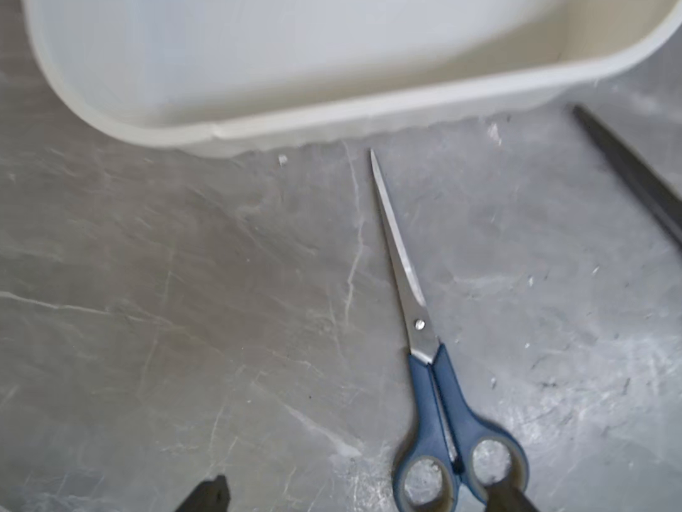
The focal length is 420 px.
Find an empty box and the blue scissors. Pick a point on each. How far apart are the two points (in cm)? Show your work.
Empty box: pixel (658, 32), depth ≈ 14.8 cm
Blue scissors: pixel (429, 359), depth ≈ 20.9 cm
Gap across the image ≈ 13.8 cm
Depth gap = 20.9 − 14.8 = 6.1 cm
Distance = √(gap across the image² + depth gap²) = √(13.8² + 6.1²) = 15.1 cm
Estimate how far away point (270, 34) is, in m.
0.21
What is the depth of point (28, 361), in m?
0.21
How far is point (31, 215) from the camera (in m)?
0.21
